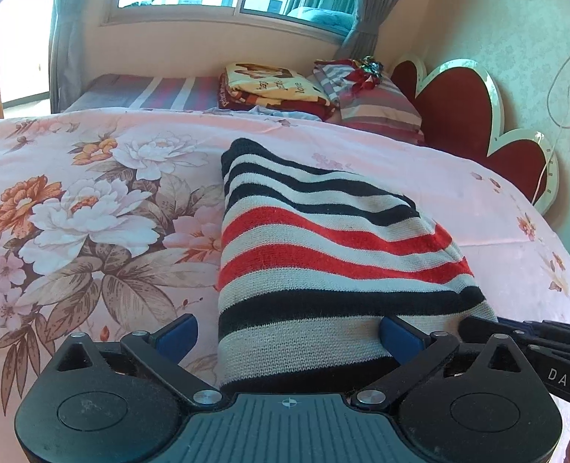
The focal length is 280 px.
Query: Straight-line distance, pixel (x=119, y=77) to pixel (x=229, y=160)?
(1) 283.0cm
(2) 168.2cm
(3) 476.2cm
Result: (2) 168.2cm
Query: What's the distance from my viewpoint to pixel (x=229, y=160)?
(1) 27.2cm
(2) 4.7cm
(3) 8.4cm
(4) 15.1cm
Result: (1) 27.2cm
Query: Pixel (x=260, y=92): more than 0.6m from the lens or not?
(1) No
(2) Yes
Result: (2) Yes
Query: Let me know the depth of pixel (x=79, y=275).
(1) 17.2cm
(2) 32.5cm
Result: (1) 17.2cm
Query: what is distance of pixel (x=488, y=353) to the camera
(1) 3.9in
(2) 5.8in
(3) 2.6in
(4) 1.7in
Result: (3) 2.6in
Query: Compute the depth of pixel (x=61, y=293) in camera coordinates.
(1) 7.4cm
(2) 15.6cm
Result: (2) 15.6cm
